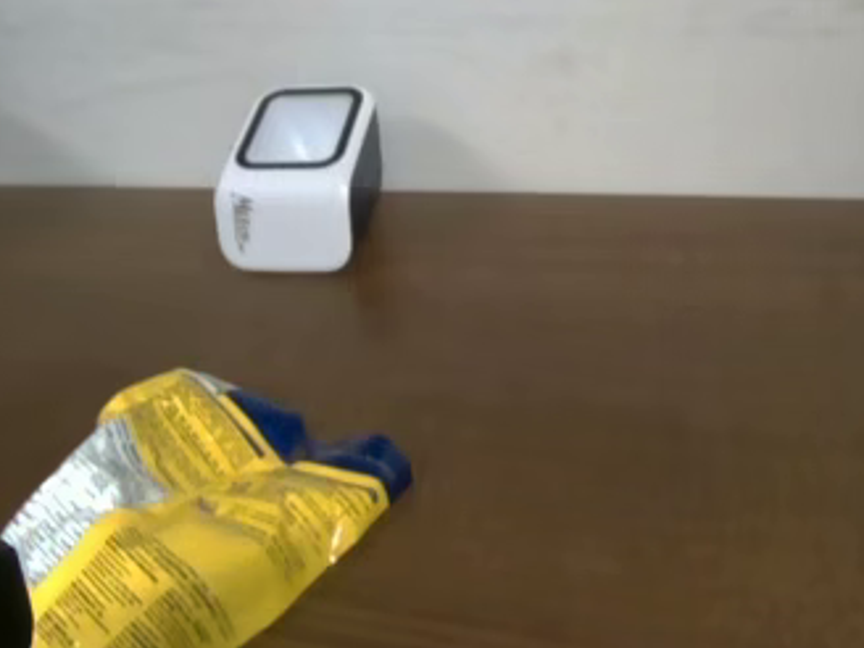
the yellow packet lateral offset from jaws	left by 9 centimeters
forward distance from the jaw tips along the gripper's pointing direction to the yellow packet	19 centimeters
